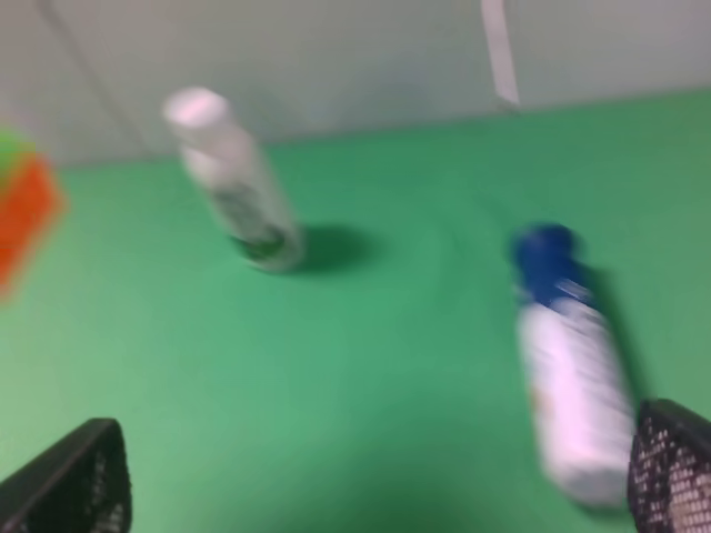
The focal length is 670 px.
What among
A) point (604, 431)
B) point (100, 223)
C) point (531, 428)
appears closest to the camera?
point (604, 431)

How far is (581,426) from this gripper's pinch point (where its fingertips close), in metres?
0.266

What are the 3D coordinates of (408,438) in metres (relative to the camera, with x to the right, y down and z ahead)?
(0.032, 0.109, 0.436)

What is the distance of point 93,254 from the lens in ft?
2.168

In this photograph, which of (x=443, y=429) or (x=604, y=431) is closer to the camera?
(x=604, y=431)

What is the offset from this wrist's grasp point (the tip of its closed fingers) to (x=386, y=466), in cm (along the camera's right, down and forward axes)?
(1.5, 9.5, 30.7)

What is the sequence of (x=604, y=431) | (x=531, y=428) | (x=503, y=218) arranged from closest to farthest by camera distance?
(x=604, y=431) → (x=531, y=428) → (x=503, y=218)

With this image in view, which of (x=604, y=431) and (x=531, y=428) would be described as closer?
(x=604, y=431)

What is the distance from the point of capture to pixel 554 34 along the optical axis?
576mm

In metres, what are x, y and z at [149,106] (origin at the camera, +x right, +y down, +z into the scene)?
(-0.209, -0.163, 0.683)

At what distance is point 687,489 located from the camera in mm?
102

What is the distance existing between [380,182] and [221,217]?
0.165 m

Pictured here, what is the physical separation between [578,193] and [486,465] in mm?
245

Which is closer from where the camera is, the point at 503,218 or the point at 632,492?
the point at 632,492

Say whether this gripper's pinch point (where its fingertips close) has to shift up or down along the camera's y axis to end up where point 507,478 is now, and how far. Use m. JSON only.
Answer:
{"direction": "down", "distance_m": 0.093}

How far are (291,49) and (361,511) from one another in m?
0.401

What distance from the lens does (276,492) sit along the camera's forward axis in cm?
43.7

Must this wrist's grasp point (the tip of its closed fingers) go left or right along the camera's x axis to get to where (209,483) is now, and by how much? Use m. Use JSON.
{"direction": "left", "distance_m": 0.102}

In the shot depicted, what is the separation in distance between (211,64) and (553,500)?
18.68 inches

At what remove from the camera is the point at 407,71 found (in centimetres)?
61.6

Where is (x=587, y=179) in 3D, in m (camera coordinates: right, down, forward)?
(0.186, -0.072, 0.552)

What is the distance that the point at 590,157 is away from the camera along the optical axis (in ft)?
1.868

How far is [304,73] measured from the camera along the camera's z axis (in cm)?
63.0

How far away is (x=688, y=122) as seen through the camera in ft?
1.857

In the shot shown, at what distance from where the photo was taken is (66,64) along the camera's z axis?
2.148 feet

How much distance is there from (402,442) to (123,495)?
0.336m

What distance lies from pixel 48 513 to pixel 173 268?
1.782 feet
